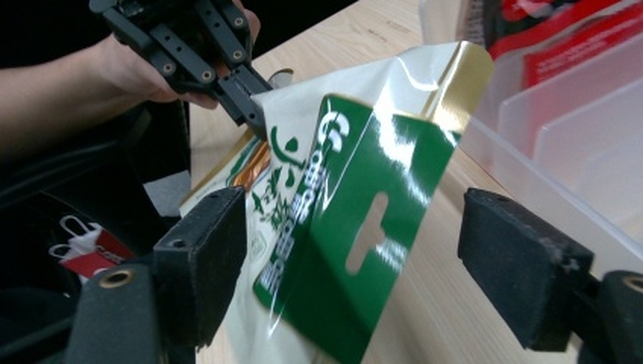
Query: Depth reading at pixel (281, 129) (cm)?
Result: 15.6 cm
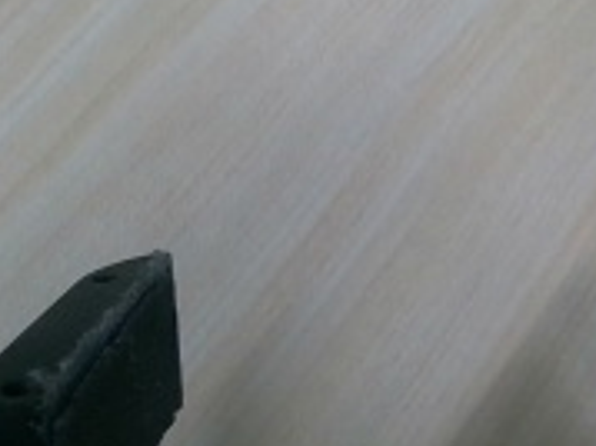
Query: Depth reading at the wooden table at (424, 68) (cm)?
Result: 14.2 cm
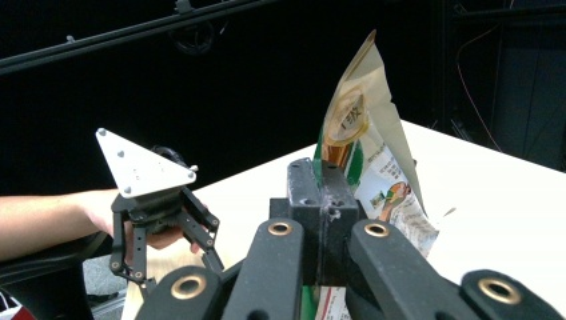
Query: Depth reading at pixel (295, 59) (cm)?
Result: 115.7 cm
